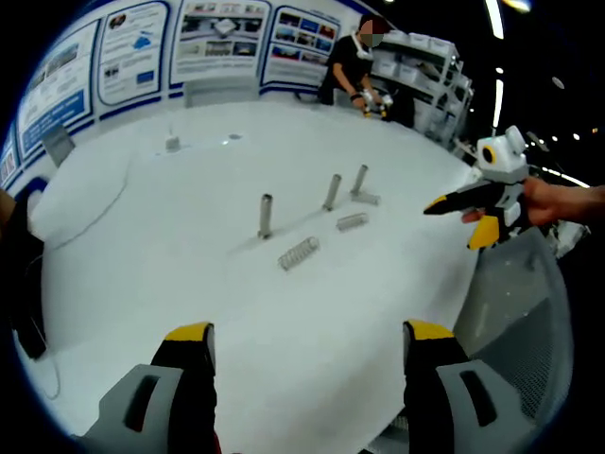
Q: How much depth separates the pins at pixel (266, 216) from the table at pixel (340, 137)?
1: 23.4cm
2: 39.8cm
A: 2
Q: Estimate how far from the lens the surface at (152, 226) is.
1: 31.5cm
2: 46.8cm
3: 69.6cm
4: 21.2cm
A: 4
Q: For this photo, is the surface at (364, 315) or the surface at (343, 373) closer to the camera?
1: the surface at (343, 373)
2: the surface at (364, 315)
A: 1
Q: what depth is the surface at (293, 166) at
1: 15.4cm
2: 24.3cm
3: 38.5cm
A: 3
